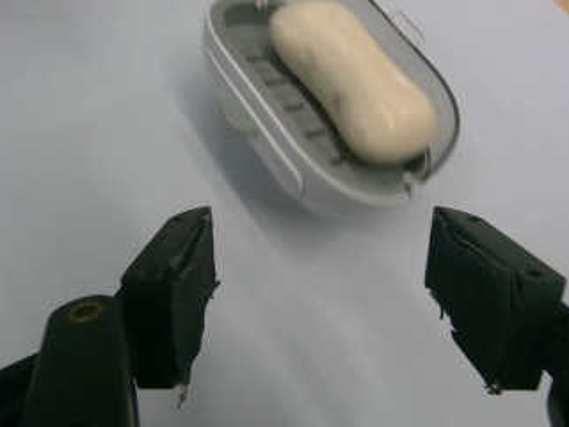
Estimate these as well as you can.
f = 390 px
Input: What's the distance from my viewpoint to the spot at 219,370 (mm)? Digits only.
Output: 176
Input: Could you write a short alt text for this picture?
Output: A robot gripper's dark, worn fingers open in front of a pale oval container holding a cream-coloured bar.
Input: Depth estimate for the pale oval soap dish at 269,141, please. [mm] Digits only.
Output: 154
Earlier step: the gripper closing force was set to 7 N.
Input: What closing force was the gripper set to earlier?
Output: 7 N
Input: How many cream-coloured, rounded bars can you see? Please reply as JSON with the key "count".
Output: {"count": 1}
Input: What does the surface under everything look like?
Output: It is a plain, smooth, pale bluish-white surface.
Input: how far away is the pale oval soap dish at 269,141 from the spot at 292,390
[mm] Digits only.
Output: 111
